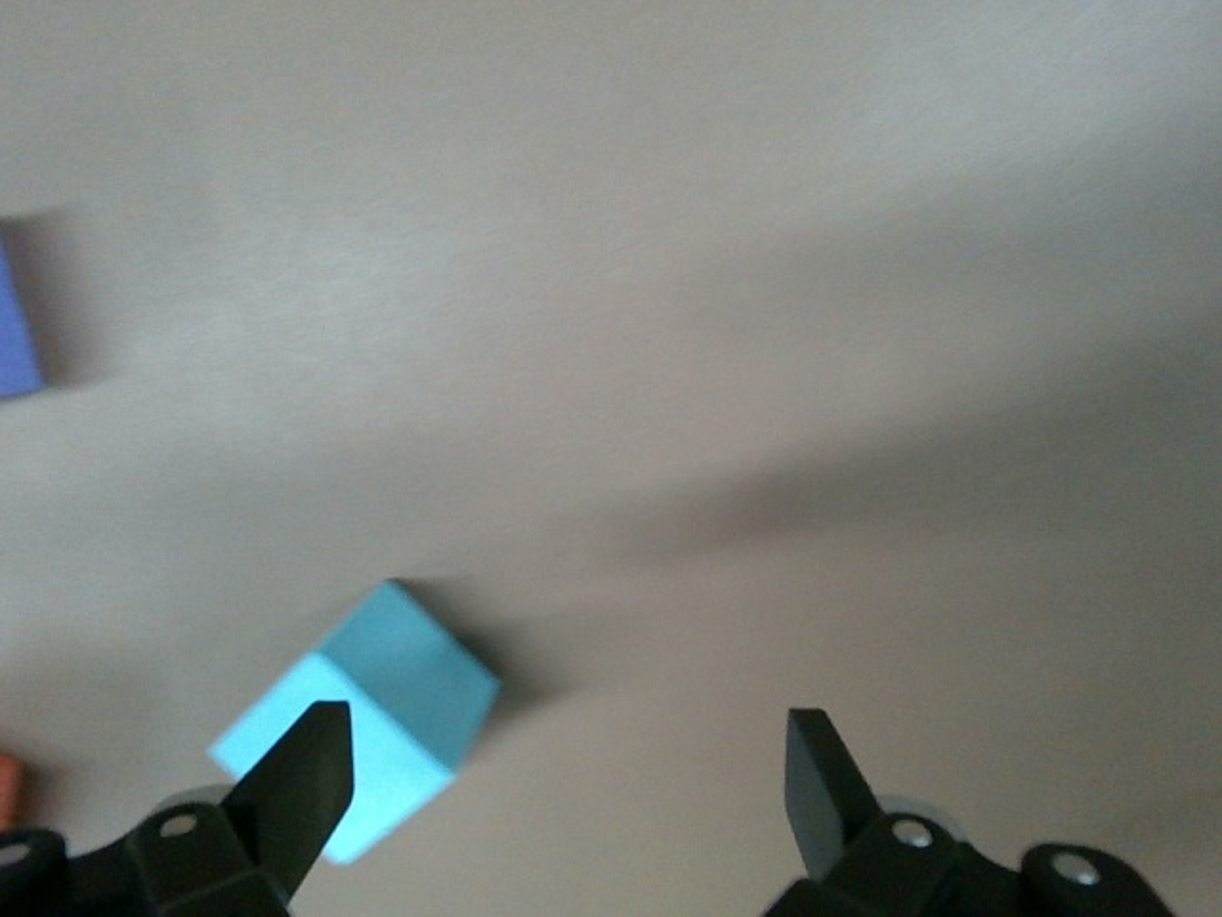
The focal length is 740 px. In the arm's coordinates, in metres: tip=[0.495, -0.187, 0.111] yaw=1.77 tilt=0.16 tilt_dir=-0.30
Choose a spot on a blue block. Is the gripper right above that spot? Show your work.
Blue block: pixel (20, 362)
Spot straight below the gripper: (613, 560)
Gap right in the picture ≈ -0.217 m
Gap up in the picture ≈ 0.078 m
Picture right, in the arm's axes = (cos(yaw), sin(yaw)) = (cos(1.77), sin(1.77)) = (-0.198, 0.980)
Picture up, in the arm's axes = (-sin(yaw), cos(yaw)) = (-0.980, -0.198)
Move = gap right × picture right + gap up × picture up = -0.217 × (-0.198, 0.980) + 0.078 × (-0.980, -0.198) = (-0.033, -0.228) m
Goal = tip + move = (0.495, -0.187) + (-0.033, -0.228) = (0.462, -0.415) m
Distance to move = √((-0.033)² + (-0.228)²) = 0.230 m
Lined up (within 0.02 m)? 0.230 ≥ 0.02, so no
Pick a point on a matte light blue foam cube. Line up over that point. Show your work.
Matte light blue foam cube: pixel (417, 692)
Spot straight below the gripper: (613, 560)
Gap right in the picture ≈ -0.065 m
Gap up in the picture ≈ -0.034 m
Picture right, in the arm's axes = (cos(yaw), sin(yaw)) = (cos(1.77), sin(1.77)) = (-0.198, 0.980)
Picture up, in the arm's axes = (-sin(yaw), cos(yaw)) = (-0.980, -0.198)
Move = gap right × picture right + gap up × picture up = -0.065 × (-0.198, 0.980) + (-0.034) × (-0.980, -0.198) = (0.046, -0.057) m
Goal = tip + move = (0.495, -0.187) + (0.046, -0.057) = (0.541, -0.244) m
Distance to move = √(0.046² + (-0.057)²) = 0.073 m
Lined up already (within 0.02 m)? 0.073 ≥ 0.02, so no
